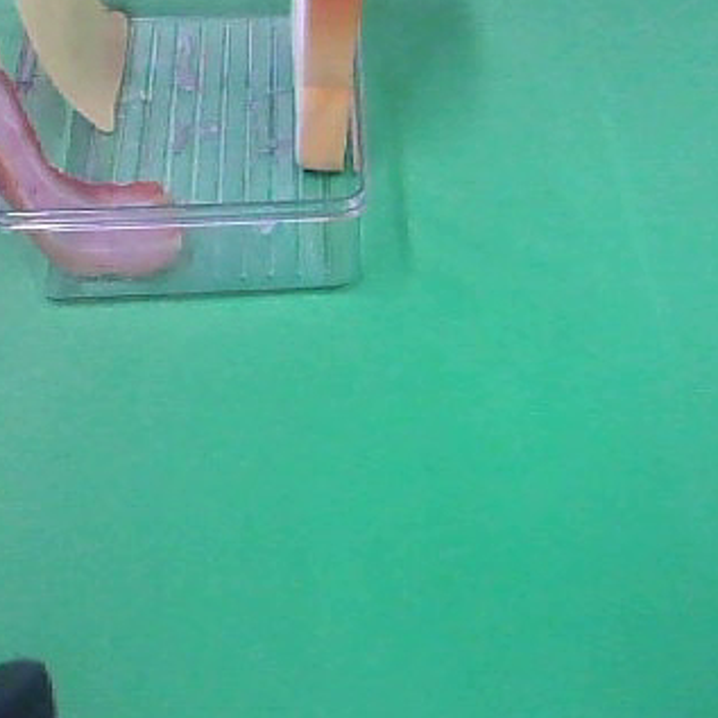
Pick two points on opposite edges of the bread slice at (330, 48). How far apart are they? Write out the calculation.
Actual size ≈ 2.3 cm
Endpoints: (293, 45), (354, 50)
Size in the image = √((354 - 293)² + (50 - 45)²) = 61 px
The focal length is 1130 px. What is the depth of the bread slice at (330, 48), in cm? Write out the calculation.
Distance = focal length × actual size / size in the image = 1130 × 2.3 / 61 = 42.6 cm
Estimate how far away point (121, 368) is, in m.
0.42
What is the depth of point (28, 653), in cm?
35.6
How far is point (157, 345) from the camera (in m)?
0.42
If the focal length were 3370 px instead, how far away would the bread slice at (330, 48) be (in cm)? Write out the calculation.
Distance = focal length × actual size / size in the image = 3370 × 2.3 / 61 = 127.1 cm
